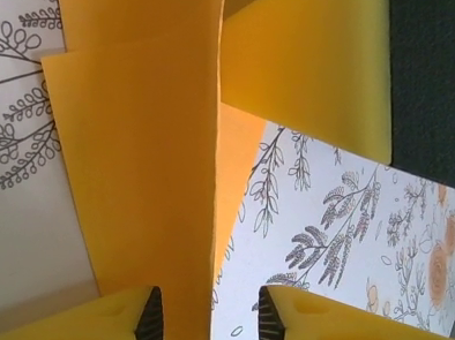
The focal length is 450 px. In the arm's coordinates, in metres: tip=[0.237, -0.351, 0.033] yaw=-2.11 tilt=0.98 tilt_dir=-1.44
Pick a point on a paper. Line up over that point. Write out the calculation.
Paper: at (135, 151)
Where the gripper would land: (187, 299)
Error right in the picture ~ -0.010 m
Error up in the picture ~ 0.032 m
Picture right, in the arm's axes = (cos(yaw), sin(yaw)) = (cos(-2.11), sin(-2.11)) = (-0.513, -0.858)
Picture up, in the arm's axes = (-sin(yaw), cos(yaw)) = (0.858, -0.513)
Move = error right * picture right + error up * picture up = -0.010 * (-0.513, -0.858) + 0.032 * (0.858, -0.513) = (0.033, -0.008) m
Target = tip + move = (0.237, -0.351) + (0.033, -0.008) = (0.270, -0.359) m
Length of the move = sqrt(0.033**2 + (-0.008)**2) = 0.034 m
Lined up before moving (within 0.02 m)? 0.034 >= 0.02, so no
